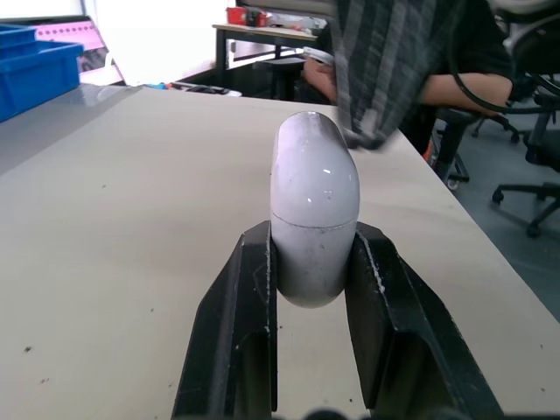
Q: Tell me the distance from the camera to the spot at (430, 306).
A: Close to 6.4 cm.
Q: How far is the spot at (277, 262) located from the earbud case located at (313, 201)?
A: Just about 1.9 cm.
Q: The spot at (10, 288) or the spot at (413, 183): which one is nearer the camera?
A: The spot at (10, 288).
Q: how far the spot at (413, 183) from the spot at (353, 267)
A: It comes to 28.1 cm.
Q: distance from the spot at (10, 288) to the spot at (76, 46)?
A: Roughly 45.9 cm.
